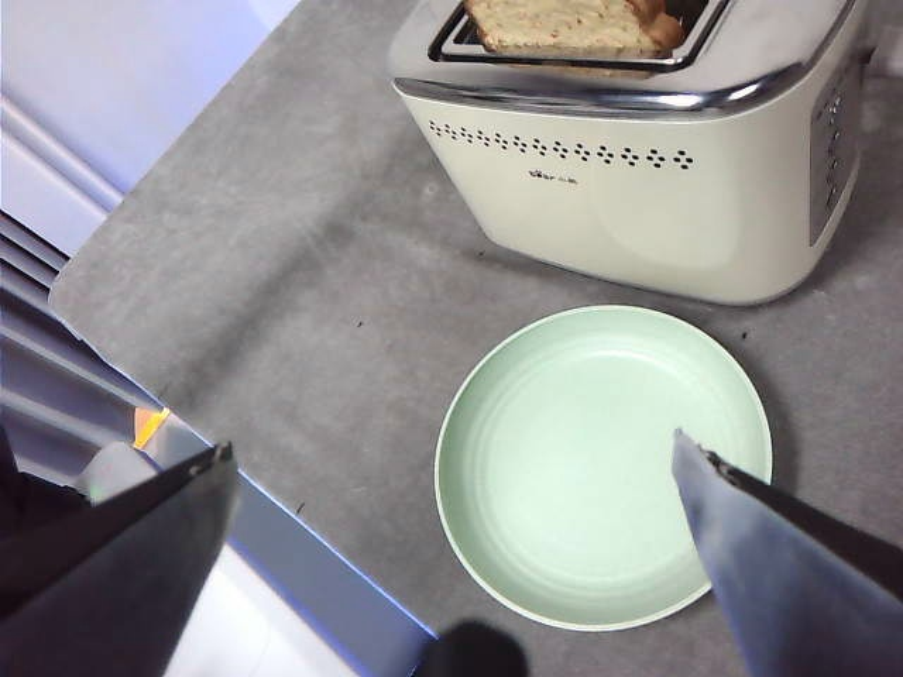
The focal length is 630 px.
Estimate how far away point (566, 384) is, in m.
0.430
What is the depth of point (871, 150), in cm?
42.7
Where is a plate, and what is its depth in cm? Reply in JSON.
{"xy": [605, 467], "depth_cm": 39.1}
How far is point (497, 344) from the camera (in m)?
0.470
